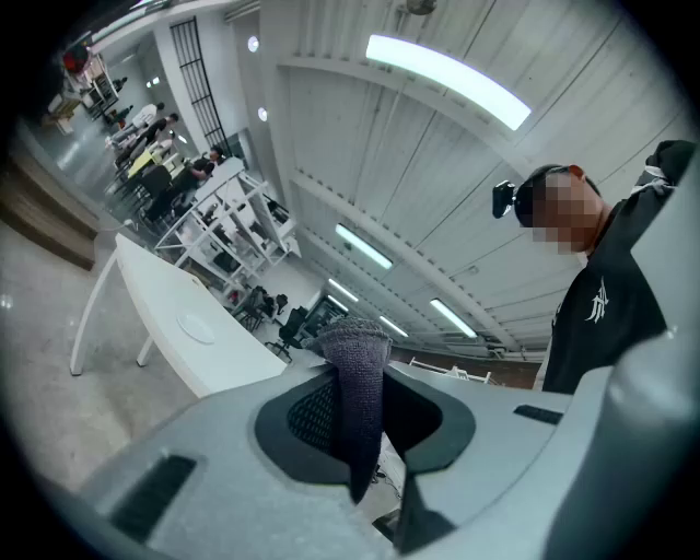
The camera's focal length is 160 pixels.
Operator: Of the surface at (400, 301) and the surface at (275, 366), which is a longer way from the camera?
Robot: The surface at (400, 301)
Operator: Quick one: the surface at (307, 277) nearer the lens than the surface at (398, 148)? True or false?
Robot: False
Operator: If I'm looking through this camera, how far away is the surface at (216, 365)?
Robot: 0.40m
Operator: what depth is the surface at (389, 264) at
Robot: 2.97m
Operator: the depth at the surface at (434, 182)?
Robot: 1.71m
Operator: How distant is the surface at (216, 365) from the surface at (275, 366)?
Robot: 0.37m
